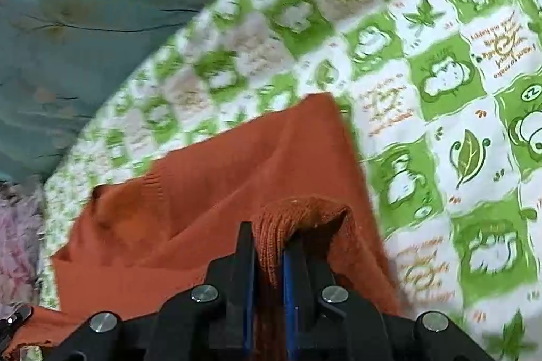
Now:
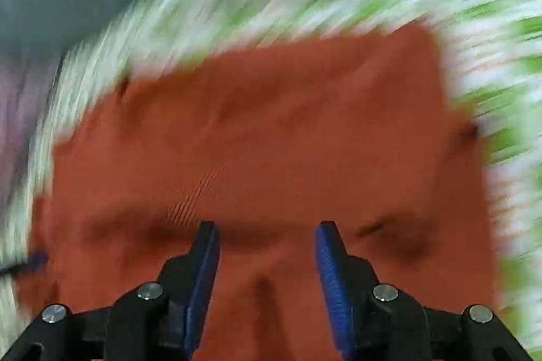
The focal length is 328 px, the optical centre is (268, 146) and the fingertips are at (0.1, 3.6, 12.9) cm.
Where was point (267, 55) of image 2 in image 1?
[198, 149]
